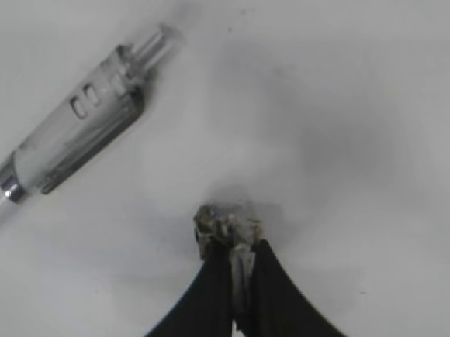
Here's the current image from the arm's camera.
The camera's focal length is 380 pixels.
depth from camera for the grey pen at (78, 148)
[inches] about 4 inches
